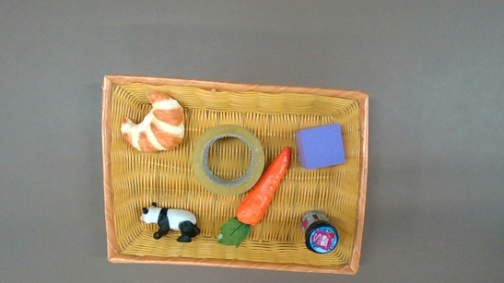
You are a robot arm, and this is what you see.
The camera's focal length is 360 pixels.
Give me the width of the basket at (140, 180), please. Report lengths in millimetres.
278 mm.
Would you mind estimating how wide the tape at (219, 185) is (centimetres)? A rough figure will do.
11 cm.
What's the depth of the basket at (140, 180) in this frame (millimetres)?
594 mm.
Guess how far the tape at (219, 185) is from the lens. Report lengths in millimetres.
553 mm.
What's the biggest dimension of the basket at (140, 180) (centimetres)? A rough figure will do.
40 cm.
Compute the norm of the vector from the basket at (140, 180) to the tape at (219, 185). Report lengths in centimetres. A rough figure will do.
14 cm.
